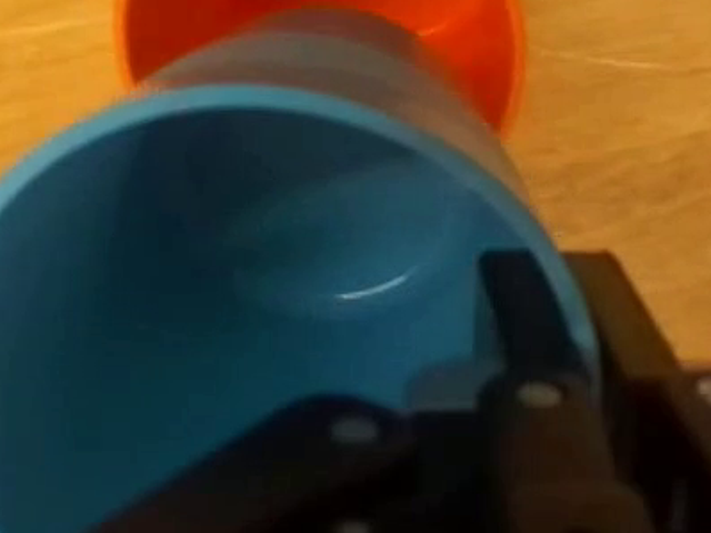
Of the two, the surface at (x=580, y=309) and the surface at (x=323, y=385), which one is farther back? surface at (x=323, y=385)
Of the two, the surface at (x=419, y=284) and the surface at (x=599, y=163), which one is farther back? surface at (x=599, y=163)
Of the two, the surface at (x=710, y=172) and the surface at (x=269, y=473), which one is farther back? surface at (x=710, y=172)
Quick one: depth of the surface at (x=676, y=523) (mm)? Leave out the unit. 128
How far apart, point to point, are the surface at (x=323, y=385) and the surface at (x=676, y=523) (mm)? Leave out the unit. 87
